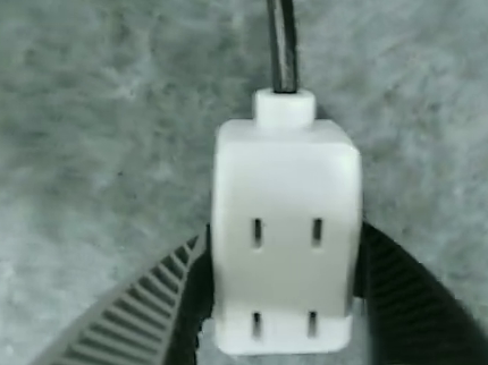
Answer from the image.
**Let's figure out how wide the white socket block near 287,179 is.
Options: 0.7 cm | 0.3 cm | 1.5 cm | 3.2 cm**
3.2 cm

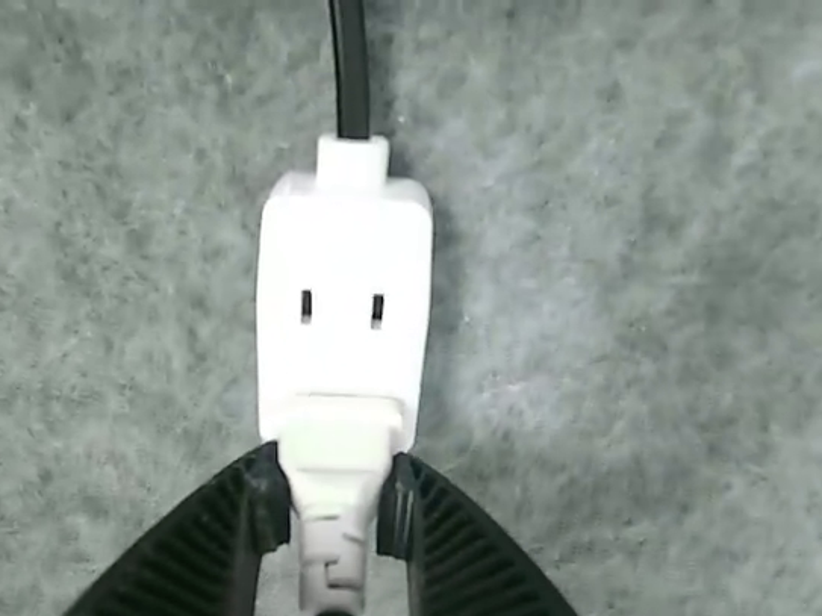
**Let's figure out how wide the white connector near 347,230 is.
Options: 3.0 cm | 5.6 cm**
3.0 cm

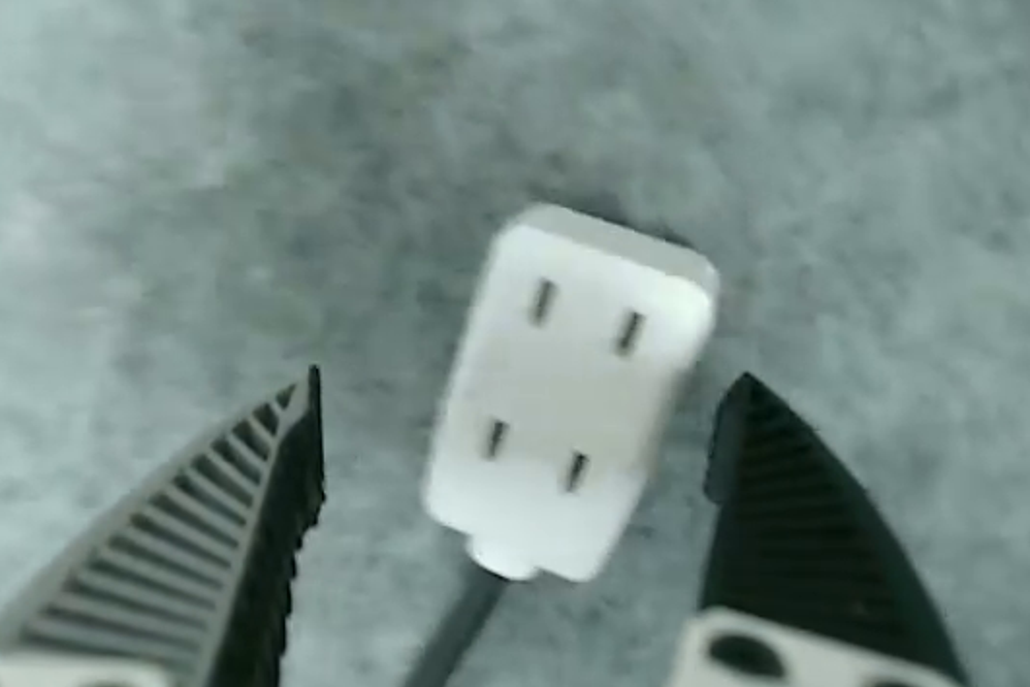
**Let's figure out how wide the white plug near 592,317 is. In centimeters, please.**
3.0 cm.

